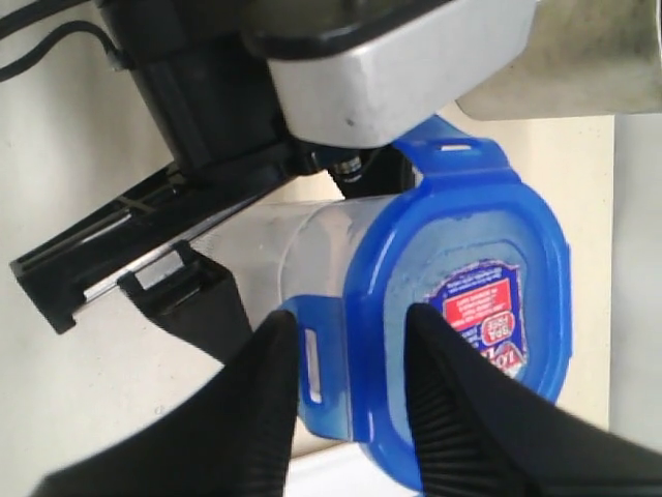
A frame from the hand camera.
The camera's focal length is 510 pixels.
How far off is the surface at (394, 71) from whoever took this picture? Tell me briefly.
9.3 centimeters from the camera.
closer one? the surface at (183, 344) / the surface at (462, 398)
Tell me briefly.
The surface at (462, 398), I think.
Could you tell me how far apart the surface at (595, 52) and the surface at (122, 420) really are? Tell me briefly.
My estimate is 29.3 centimeters.
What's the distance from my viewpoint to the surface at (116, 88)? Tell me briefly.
22.0 centimeters from the camera.
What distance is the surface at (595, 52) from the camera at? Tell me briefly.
That's 26.2 centimeters.
